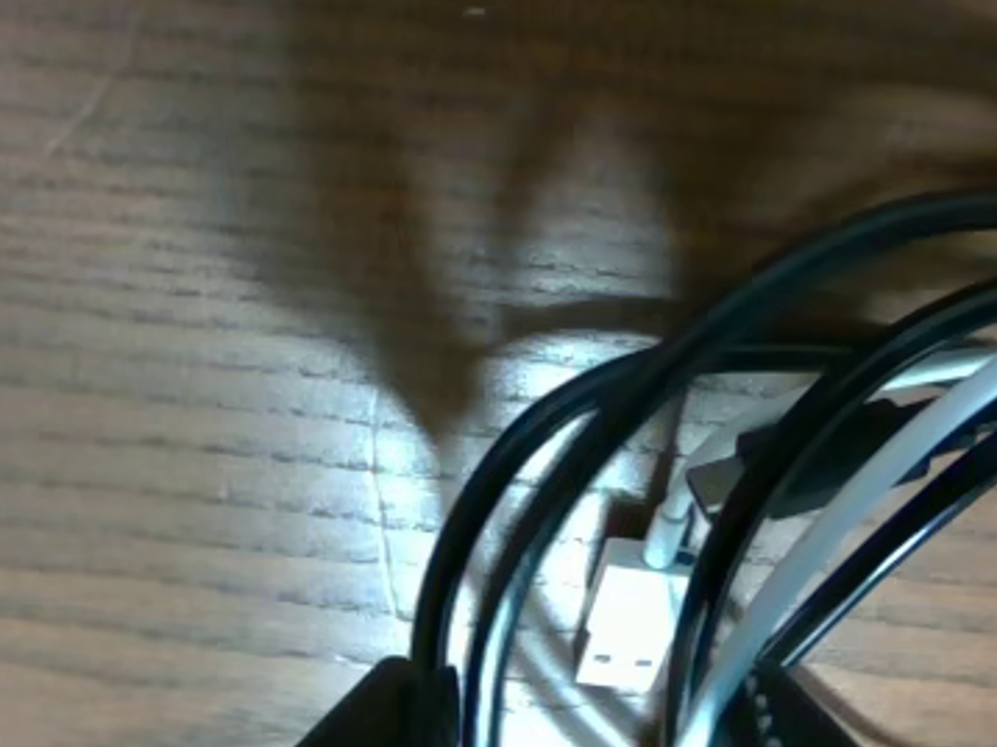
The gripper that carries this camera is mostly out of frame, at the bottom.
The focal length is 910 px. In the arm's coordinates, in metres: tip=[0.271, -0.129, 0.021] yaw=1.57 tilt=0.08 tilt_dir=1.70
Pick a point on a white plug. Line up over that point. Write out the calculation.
White plug: pixel (633, 600)
Spot straight below the gripper: (559, 577)
Error right in the image ≈ 0.011 m
Error up in the image ≈ -0.009 m
Image right, in the arm's axes = (cos(yaw), sin(yaw)) = (cos(1.57), sin(1.57)) = (0.001, 1.000)
Image up, in the arm's axes = (-sin(yaw), cos(yaw)) = (-1.000, 0.001)
Move = error right × image right + error up × image up = 0.011 × (0.001, 1.000) + (-0.009) × (-1.000, 0.001) = (0.009, 0.011) m
Target = tip + move = (0.271, -0.129) + (0.009, 0.011) = (0.280, -0.118) m
Length of the move = √(0.009² + 0.011²) = 0.014 m
Lined up to begin with (within 0.02 m)? 0.014 < 0.02, so yes
